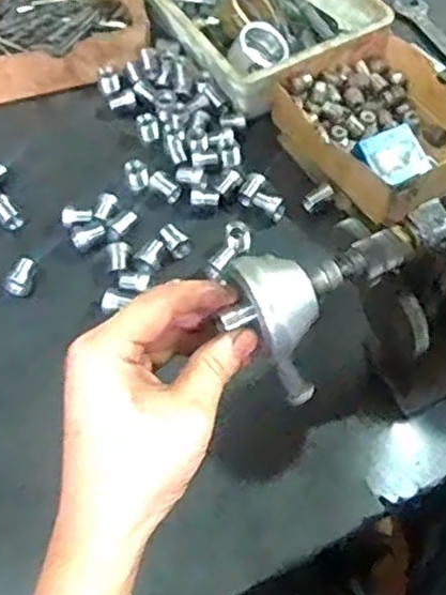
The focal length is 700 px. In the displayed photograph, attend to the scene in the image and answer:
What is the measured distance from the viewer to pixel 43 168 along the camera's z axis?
2.019 ft

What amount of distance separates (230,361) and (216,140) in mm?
324

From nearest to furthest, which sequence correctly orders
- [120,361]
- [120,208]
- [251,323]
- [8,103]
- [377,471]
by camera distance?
1. [120,361]
2. [251,323]
3. [377,471]
4. [120,208]
5. [8,103]

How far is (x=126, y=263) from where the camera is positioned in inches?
21.34

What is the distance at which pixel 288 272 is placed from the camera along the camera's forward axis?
1.099ft

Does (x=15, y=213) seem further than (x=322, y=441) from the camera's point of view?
Yes

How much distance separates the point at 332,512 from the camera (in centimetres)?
45.4

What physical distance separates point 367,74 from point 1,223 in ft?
1.134

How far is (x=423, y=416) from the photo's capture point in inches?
19.14

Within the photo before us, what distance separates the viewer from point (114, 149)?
620mm

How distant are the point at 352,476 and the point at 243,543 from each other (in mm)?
82

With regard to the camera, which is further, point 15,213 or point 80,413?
point 15,213

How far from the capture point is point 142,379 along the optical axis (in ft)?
1.003

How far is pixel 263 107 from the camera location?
624 millimetres

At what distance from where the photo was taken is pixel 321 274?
0.348 metres

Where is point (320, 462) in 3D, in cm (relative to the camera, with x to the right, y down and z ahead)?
(6.5, 10.8, 46.7)

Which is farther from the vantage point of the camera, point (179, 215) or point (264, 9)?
point (264, 9)

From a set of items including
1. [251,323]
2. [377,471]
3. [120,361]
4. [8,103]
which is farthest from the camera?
[8,103]

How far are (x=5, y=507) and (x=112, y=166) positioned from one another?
28.9 centimetres

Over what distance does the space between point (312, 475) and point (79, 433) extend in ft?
0.683

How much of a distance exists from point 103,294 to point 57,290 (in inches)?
1.49

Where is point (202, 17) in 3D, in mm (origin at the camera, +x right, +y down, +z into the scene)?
(-20, -282, 688)

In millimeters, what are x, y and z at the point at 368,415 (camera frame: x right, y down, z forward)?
(100, 81, 482)
